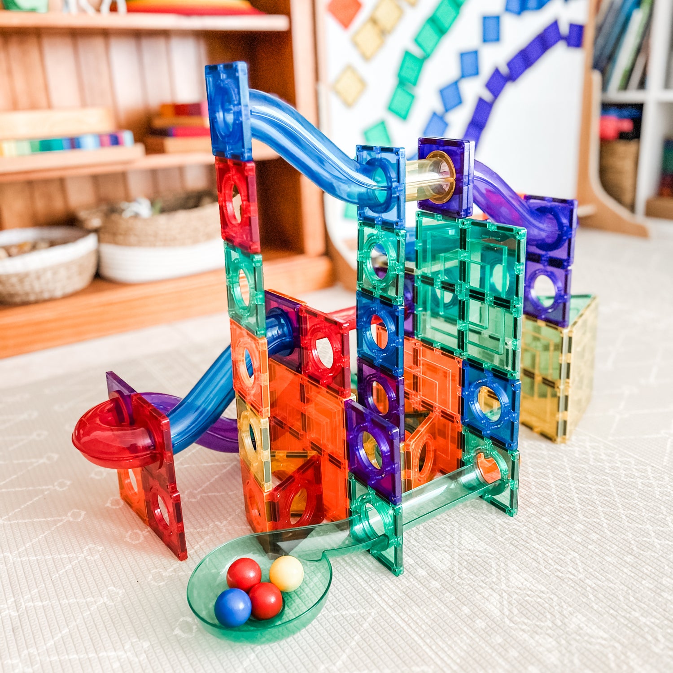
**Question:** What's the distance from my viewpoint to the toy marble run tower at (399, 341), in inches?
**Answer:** 37.5 inches

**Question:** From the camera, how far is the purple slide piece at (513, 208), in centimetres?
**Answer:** 107.8 centimetres

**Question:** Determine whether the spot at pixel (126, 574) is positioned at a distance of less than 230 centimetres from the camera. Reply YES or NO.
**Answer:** YES

